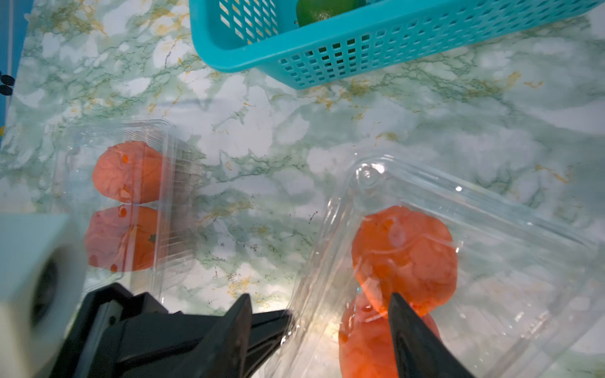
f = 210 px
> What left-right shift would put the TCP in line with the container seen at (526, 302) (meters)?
0.180m right, more or less.
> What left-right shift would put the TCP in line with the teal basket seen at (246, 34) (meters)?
0.061m left, more or less.
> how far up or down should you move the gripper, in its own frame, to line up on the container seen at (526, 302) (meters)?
Shift 0.077m down.
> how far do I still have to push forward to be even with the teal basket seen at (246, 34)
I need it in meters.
0.158m ahead.
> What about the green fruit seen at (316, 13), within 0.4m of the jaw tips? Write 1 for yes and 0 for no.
1
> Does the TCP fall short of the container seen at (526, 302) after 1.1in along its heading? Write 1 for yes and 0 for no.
1
